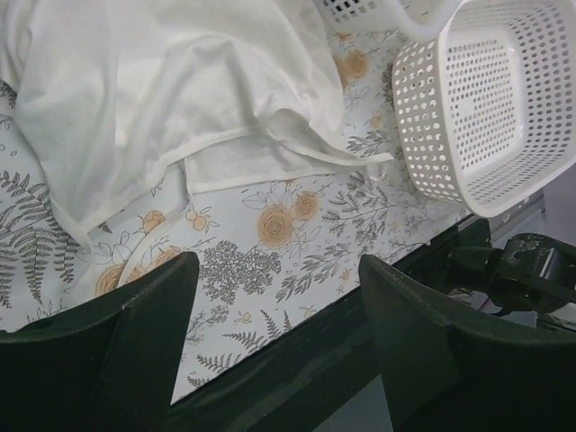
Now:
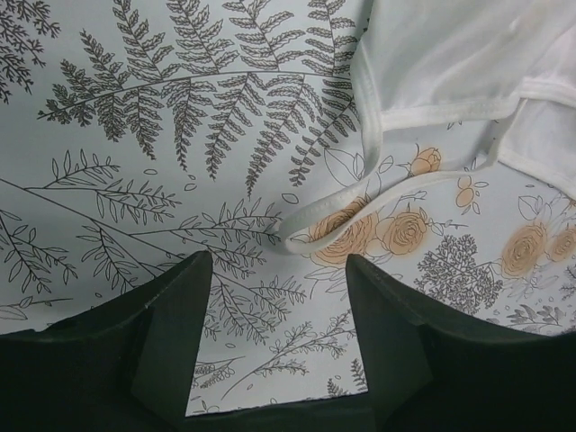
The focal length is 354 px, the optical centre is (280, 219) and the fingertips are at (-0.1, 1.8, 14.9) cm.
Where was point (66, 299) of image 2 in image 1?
out of view
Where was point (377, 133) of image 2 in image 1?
[83, 236]
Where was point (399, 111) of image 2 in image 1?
[90, 218]
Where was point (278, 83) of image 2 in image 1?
[17, 238]
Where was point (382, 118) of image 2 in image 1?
[80, 228]
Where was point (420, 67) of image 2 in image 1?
[80, 192]
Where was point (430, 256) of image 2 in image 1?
[202, 267]
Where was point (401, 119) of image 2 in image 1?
[95, 220]
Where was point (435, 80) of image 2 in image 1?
[103, 189]
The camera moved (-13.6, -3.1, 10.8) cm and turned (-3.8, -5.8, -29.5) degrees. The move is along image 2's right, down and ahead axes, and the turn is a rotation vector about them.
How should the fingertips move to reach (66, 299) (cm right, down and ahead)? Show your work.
In image 1: out of view, so can't triangulate
Depth by eye ≈ 14.8 cm
Right of the camera ≈ -9.1 cm
Down from the camera ≈ 3.4 cm
Offset = (right, down, depth) − fingertips = (-9.1, 3.4, 14.8) − (-0.1, 1.8, 14.9) = (-9.0, 1.6, -0.1) cm
Between the fingers? no
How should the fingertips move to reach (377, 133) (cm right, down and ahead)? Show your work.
In image 1: (83, 236)
Lens distortion: small
With the camera's turn undone = (83, 236) rotated by (3.8, 5.8, 29.5) degrees = (147, 127)
Parallax in x = 147 − 377 = -230 px
Pixels from centre = 147 − 280 = -133 px
Depth = (focal length × move right − pixels from centre × move ahead) ÷ parallax = (354 × (-13.6) − (-133) × 10.8) ÷ (-230) = (-4814.4 − (-1436.4)) ÷ (-230) = -3378 ÷ (-230) = 14.7 cm
Right of the camera = (x − centre x) × depth ÷ focal length = (377 − 280) × 14.7 ÷ 354 = 4.0 cm
Down from the camera = (y − centre y) × depth ÷ focal length = (133 − 219) × 14.7 ÷ 354 = -3.6 cm
Offset = (right, down, depth) − fingertips = (4.0, -3.6, 14.7) − (-0.1, 1.8, 14.9) = (4.1, -5.4, -0.2) cm
Between the fingers? no
